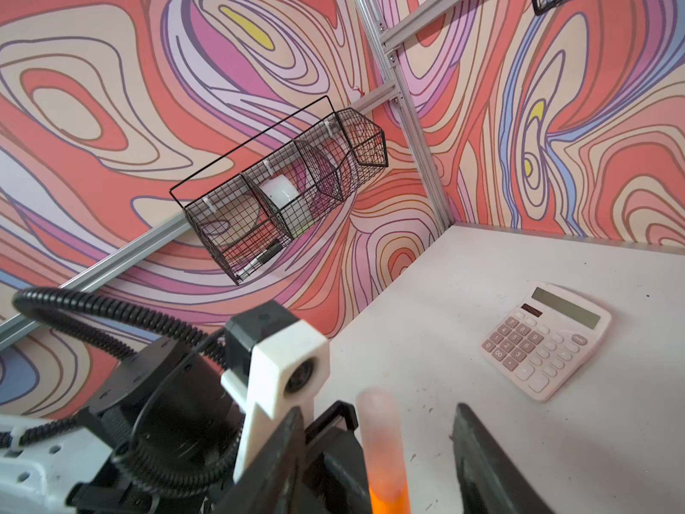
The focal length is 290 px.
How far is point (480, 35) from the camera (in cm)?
52.2
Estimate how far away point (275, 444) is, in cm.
7.6
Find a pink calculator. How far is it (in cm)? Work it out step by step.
Position in the image: (546, 341)
Edge pixels: (511, 381), (579, 295)
Size in the image = sqrt((579 - 511)**2 + (381 - 295)**2) = 110 px
Physical size ~ 15.0 cm
Distance = focal length * physical size / size in the image = 290 * 15.0 / 110 = 39.5 cm
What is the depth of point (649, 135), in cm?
42.1
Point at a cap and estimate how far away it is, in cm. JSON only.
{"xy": [379, 440], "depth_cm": 10.3}
